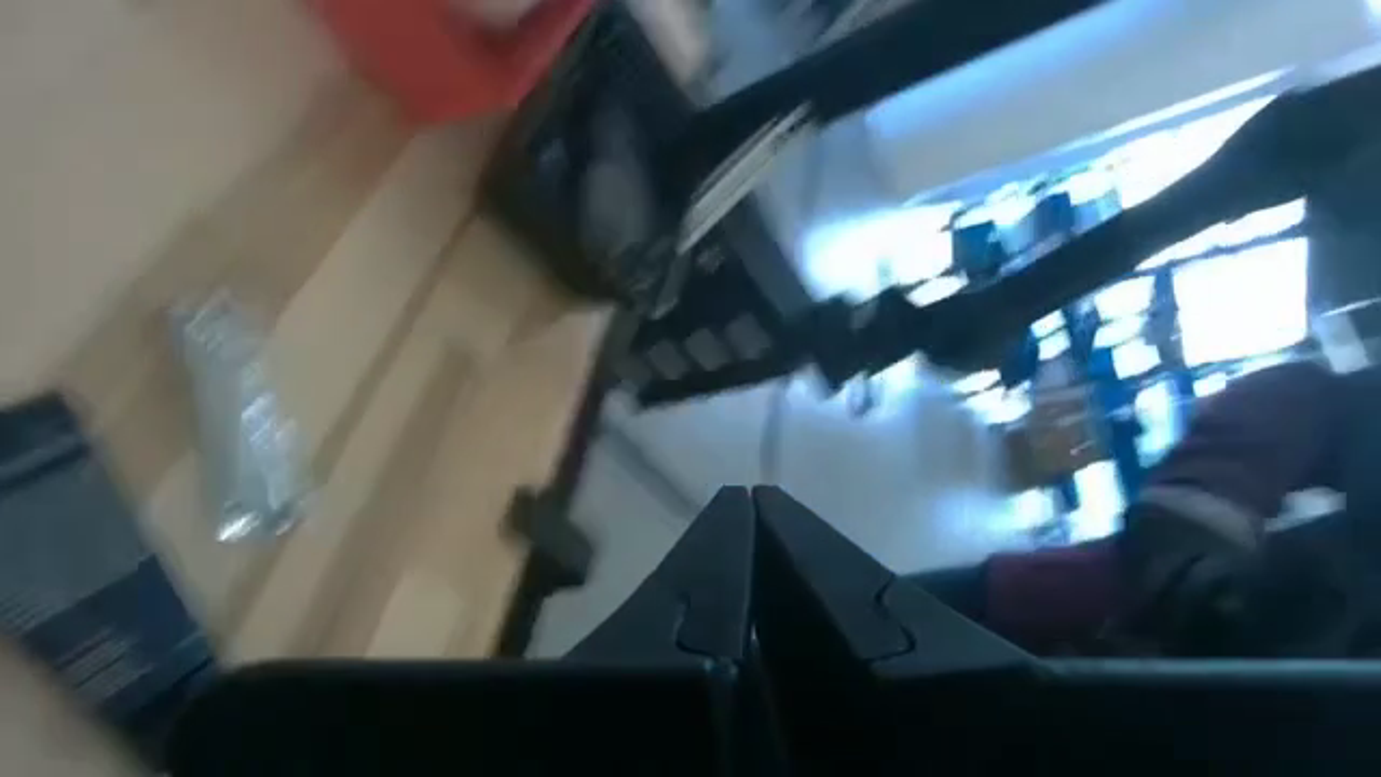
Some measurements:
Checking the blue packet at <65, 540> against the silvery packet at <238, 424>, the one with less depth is the blue packet.
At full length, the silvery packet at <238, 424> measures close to 0.08 metres.
